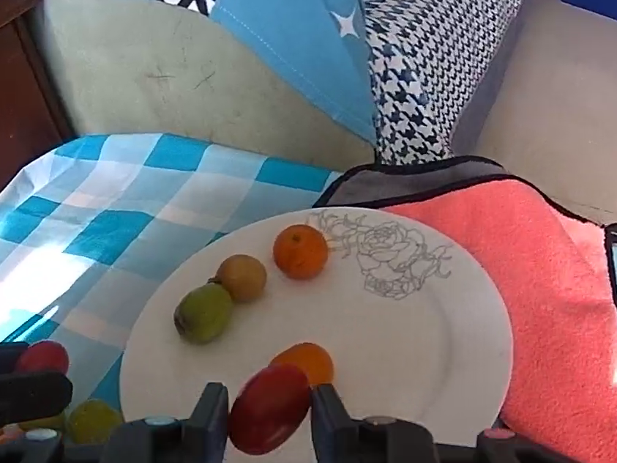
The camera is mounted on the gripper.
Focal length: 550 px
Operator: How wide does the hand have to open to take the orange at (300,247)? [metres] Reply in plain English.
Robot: The width of the orange at (300,247) is 0.031 m.
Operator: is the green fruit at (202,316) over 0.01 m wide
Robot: yes
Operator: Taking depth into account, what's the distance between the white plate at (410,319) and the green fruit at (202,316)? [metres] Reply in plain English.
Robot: In the real scene, the white plate at (410,319) and the green fruit at (202,316) are separated by 0.110 m, point to point.
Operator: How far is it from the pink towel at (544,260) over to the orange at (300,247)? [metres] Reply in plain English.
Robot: The orange at (300,247) lies at a distance from the pink towel at (544,260) of about 0.136 m.
